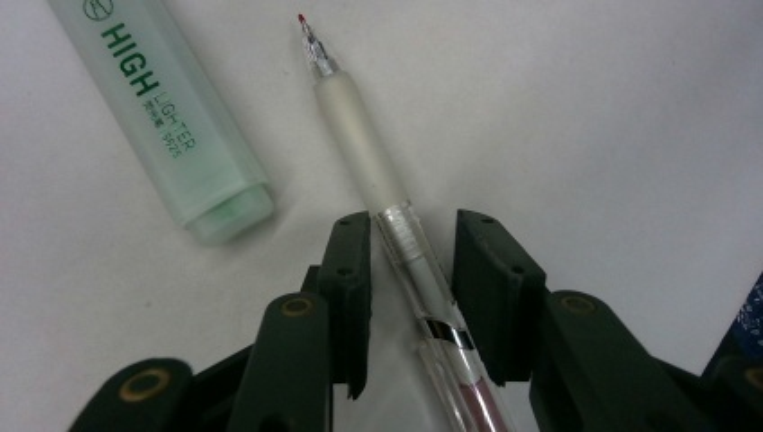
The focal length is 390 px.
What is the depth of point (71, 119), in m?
0.110
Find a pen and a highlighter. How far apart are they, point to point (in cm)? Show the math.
Pen: pixel (409, 247), depth ≈ 9.2 cm
Highlighter: pixel (171, 116), depth ≈ 9.7 cm
Difference across the image ≈ 6.7 cm
Depth difference = 9.7 − 9.2 = 0.5 cm
Total distance = √(difference across the image² + depth difference²) = √(6.7² + 0.5²) = 6.7 cm
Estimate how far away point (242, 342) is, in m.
0.109
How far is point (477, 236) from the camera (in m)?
0.083
